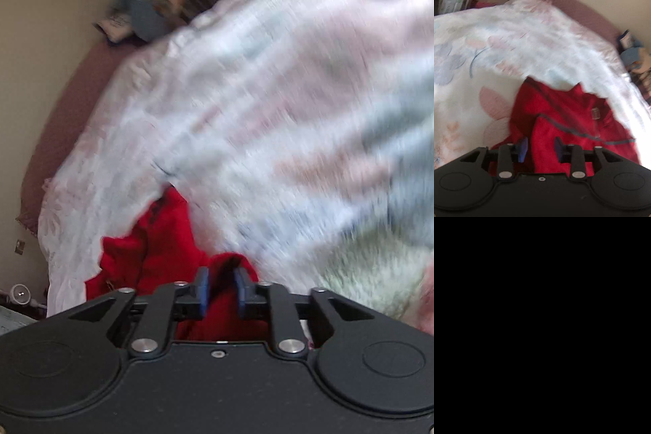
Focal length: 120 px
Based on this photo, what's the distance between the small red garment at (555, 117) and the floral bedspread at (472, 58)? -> ~249 mm
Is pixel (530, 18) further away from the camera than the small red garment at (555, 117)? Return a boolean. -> True
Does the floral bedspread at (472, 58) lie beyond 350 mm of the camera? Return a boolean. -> False
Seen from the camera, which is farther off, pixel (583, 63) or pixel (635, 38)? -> Pixel (635, 38)
